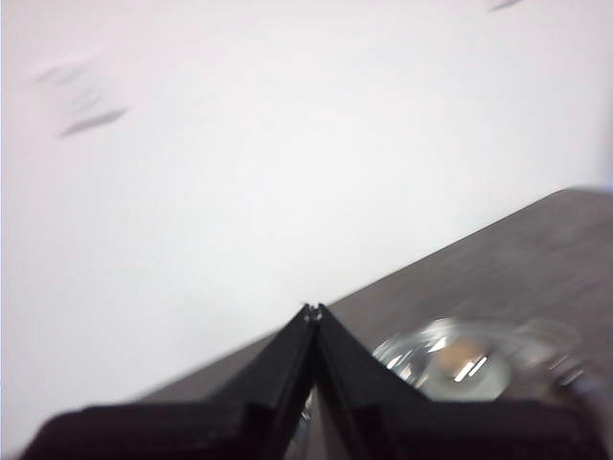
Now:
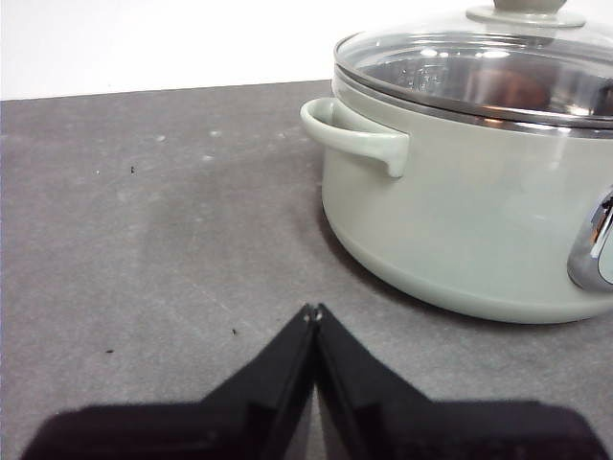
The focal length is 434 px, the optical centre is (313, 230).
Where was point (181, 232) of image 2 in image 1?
out of view
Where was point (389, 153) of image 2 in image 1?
out of view
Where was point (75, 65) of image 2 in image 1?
[110, 384]
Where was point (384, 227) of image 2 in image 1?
out of view
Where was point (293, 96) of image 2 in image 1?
hidden
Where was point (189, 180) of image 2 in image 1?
out of view
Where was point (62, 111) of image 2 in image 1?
hidden
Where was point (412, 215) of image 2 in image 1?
out of view
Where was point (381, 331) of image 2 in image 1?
out of view
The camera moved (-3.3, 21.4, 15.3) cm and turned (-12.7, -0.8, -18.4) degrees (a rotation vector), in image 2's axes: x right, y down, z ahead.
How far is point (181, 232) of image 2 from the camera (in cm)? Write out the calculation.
In image 1: out of view, so can't triangulate
Depth by eye ≈ 35.9 cm
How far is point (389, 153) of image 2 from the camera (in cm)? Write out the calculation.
In image 1: out of view, so can't triangulate
Depth by eye ≈ 22.7 cm
